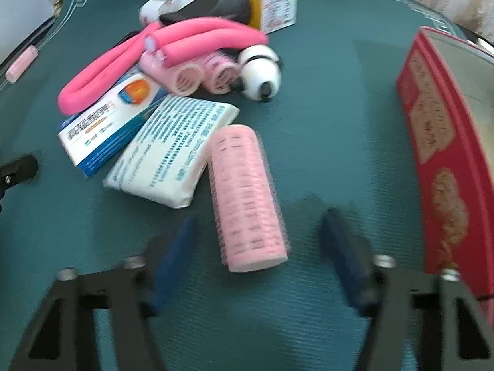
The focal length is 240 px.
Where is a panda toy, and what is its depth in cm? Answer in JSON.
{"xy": [259, 80], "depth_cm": 15.9}
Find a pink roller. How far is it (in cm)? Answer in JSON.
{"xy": [250, 227], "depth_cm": 9.5}
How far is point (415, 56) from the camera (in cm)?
15.2
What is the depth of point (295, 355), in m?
0.08
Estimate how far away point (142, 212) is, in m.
0.13
